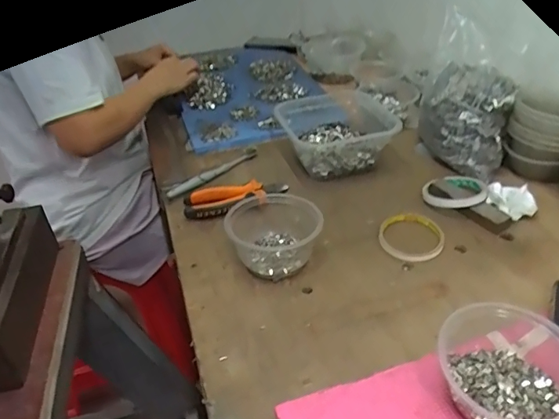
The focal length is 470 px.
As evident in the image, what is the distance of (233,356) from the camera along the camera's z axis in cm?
48.5

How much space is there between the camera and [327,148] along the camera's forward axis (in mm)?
718

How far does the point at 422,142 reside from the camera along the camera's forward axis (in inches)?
31.44

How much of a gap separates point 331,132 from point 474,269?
1.099 feet

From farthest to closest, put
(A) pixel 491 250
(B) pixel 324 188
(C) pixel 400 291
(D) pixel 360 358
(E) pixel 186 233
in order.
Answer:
1. (B) pixel 324 188
2. (E) pixel 186 233
3. (A) pixel 491 250
4. (C) pixel 400 291
5. (D) pixel 360 358

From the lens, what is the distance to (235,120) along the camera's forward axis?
90.3 centimetres

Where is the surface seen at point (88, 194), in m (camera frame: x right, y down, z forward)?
(-0.365, -0.028, 0.901)

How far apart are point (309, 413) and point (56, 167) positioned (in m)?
0.708

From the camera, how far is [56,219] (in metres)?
0.907

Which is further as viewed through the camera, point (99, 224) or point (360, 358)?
point (99, 224)

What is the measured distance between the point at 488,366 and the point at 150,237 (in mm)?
713

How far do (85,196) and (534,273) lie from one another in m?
0.765

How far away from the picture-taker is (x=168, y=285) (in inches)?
41.85

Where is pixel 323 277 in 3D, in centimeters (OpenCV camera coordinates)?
(5.2, 8.1, 55.9)

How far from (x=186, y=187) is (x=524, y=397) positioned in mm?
521

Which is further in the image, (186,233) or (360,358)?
(186,233)

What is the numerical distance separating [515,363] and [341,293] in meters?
0.188

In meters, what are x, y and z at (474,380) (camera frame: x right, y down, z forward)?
(0.166, 0.146, 0.399)

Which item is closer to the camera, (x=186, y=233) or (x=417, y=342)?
(x=417, y=342)

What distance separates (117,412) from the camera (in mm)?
1007

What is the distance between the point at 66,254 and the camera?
0.662 m

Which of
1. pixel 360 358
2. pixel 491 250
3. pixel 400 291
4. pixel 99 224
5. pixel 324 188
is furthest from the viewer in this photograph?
pixel 99 224

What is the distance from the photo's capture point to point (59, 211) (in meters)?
0.900
